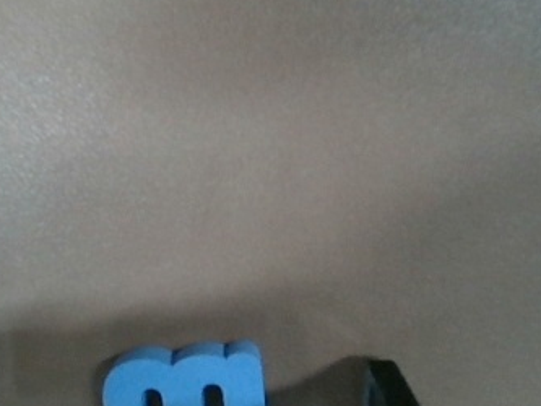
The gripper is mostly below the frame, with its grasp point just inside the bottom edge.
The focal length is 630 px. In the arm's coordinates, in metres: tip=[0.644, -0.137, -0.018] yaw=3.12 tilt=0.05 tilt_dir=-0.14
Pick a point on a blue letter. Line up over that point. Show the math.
Blue letter: at (182, 375)
Going straight down, the gripper lands at: (178, 389)
Offset right in the picture ≈ 0.004 m
Offset up in the picture ≈ 0.013 m
Picture right, in the arm's axes = (cos(yaw), sin(yaw)) = (cos(3.12), sin(3.12)) = (-1.000, 0.022)
Picture up, in the arm's axes = (-sin(yaw), cos(yaw)) = (-0.022, -1.000)
Move = offset right · picture right + offset up · picture up = 0.004 · (-1.000, 0.022) + 0.013 · (-0.022, -1.000) = (-0.004, -0.013) m
New position = tip + move = (0.644, -0.137) + (-0.004, -0.013) = (0.640, -0.150) m
Distance to move = √((-0.004)² + (-0.013)²) = 0.014 m
Lined up before the move (within 0.02 m)? 0.014 < 0.02, so yes
